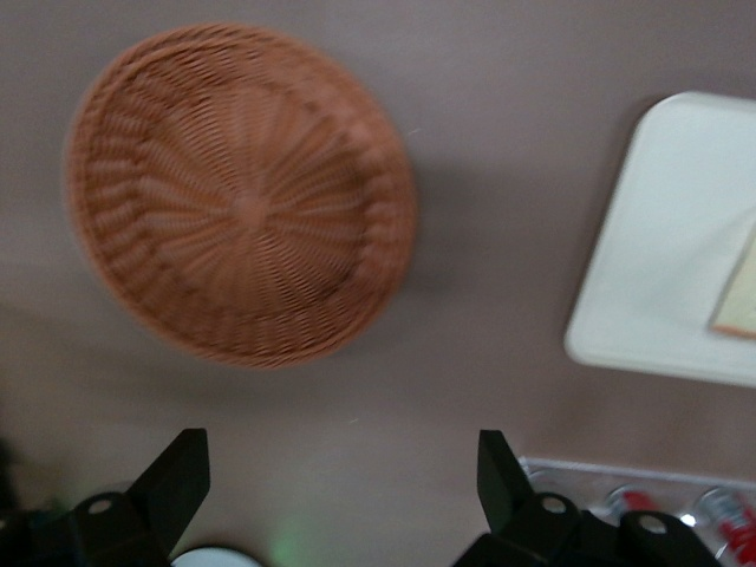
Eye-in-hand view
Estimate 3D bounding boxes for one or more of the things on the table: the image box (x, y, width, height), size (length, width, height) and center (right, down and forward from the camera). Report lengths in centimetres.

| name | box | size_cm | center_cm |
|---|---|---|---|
| brown wicker basket | [67, 25, 349, 342] | [28.2, 28.0, 5.5] | [-11.6, -6.7, 41.3] |

